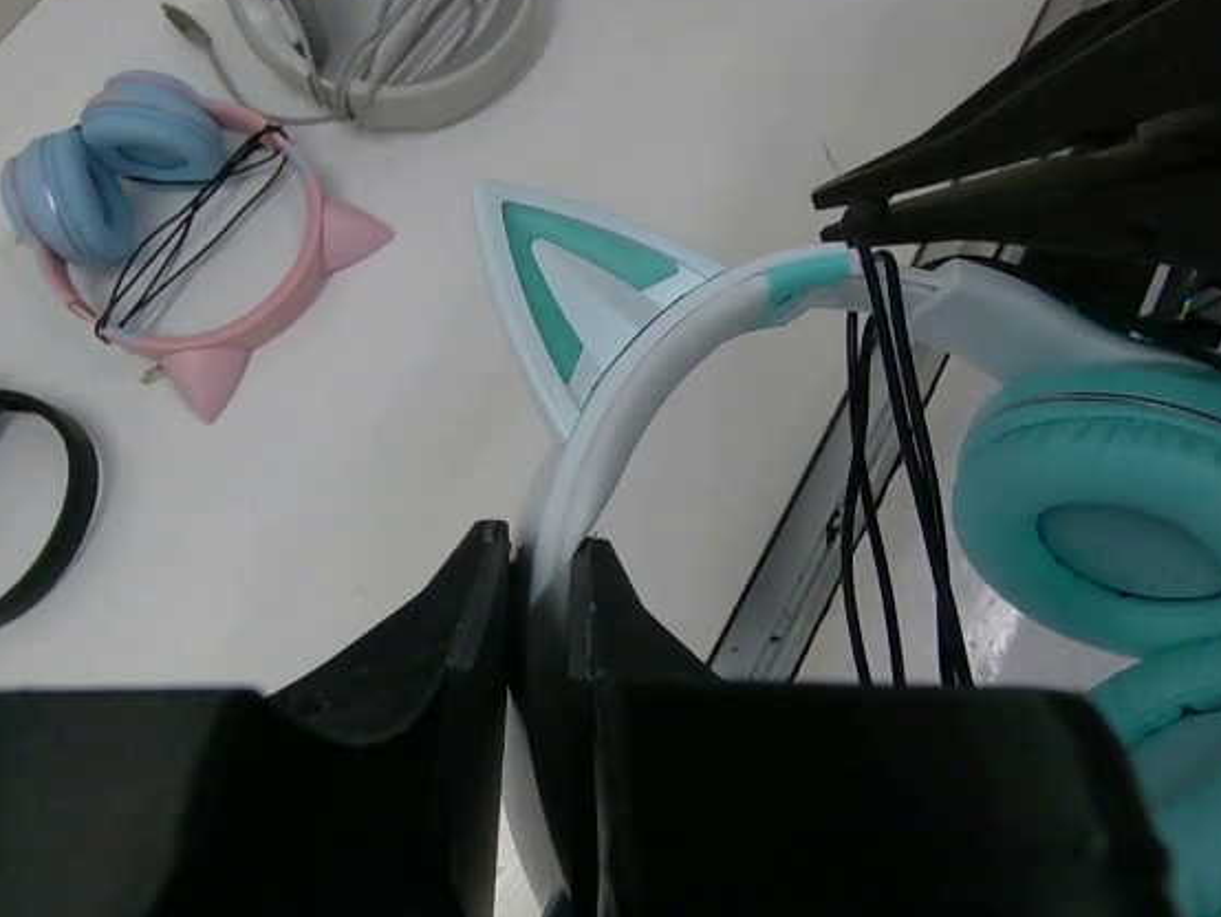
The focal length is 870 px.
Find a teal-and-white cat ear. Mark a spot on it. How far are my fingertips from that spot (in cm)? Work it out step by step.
Where the fingertips would meet: pixel (544, 548), depth ≈ 14.9 cm
Teal-and-white cat ear: pixel (576, 272), depth ≈ 16.0 cm
Ahead = object depth - fingertip depth = 16.0 - 14.9 = 1.1 cm
Right of the fingertips ≈ 0.5 cm
Down from the fingertips ≈ -5.0 cm
Distance = √(ahead² + right² + down²) = √(1.1² + 0.5² + (-5.0)²) = 5.1 cm
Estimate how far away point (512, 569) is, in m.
0.138
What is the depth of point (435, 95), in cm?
56.3
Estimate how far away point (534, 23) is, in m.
0.598
